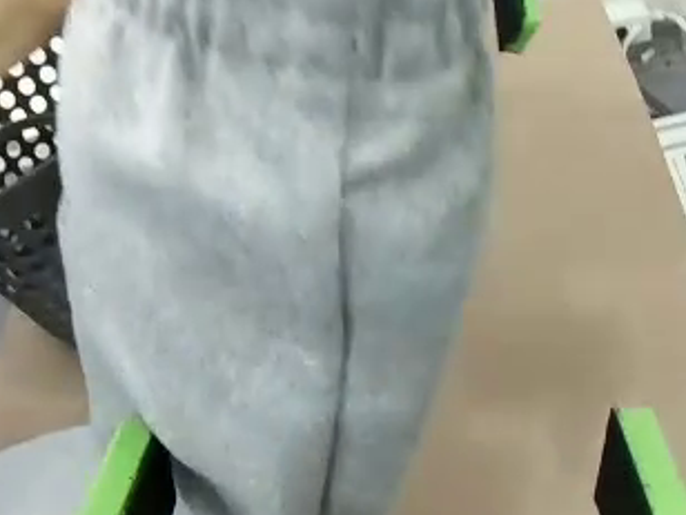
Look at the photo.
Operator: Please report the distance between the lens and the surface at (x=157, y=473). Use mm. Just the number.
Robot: 133
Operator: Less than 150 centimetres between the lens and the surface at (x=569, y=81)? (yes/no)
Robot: yes
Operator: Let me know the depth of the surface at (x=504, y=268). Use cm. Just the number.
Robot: 58.8
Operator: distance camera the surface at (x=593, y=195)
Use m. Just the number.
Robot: 0.606
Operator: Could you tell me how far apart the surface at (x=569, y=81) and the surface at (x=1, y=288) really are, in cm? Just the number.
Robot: 51.4
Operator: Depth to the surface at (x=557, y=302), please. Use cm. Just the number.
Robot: 55.7
